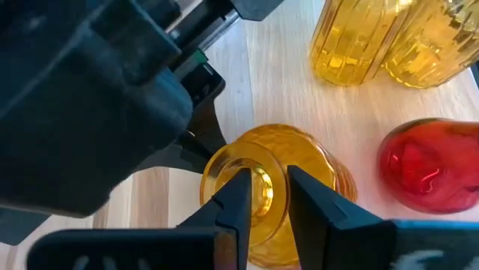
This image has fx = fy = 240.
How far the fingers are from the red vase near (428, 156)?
11.9 cm
